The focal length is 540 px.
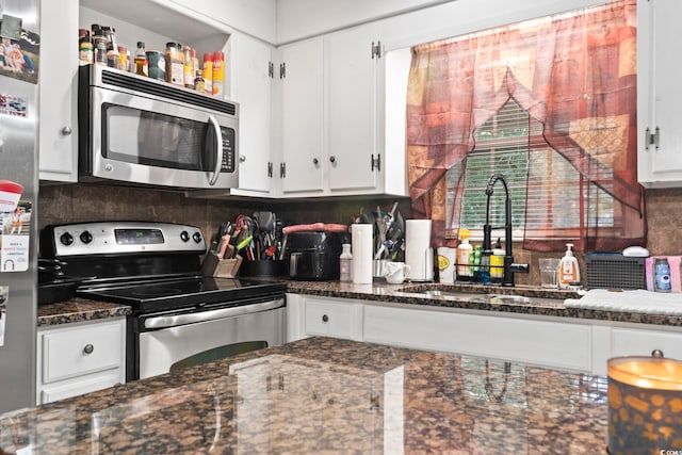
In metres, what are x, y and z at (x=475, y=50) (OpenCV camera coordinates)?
(0.70, -0.91, 2.77)

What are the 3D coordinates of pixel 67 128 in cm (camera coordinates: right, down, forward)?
(-108, -39, 212)

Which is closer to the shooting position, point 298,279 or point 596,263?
point 596,263

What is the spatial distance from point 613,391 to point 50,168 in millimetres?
2112

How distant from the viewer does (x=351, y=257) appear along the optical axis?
9.21 ft

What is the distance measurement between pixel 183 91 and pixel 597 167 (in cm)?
194

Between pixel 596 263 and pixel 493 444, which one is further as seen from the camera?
pixel 596 263

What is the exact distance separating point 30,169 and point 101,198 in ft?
3.47

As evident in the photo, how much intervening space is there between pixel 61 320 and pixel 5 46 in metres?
0.85

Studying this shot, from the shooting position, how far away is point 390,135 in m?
2.83

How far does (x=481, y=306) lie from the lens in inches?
80.4

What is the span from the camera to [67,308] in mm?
1893

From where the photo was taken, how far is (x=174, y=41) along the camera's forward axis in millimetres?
2996

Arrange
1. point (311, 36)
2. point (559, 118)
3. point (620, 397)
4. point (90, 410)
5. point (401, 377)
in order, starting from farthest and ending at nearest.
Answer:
point (311, 36)
point (559, 118)
point (401, 377)
point (90, 410)
point (620, 397)

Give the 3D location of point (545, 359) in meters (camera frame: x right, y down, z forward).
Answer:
(0.73, 0.47, 1.93)

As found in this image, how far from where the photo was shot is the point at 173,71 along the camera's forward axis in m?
2.62

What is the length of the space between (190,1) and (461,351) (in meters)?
2.10

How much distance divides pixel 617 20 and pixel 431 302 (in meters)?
1.52

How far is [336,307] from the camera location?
245cm

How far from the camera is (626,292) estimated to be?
2141 millimetres

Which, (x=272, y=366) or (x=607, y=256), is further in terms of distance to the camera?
(x=607, y=256)

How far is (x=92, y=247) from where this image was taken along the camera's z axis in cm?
244

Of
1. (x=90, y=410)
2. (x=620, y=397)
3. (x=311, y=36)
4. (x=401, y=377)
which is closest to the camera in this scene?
(x=620, y=397)
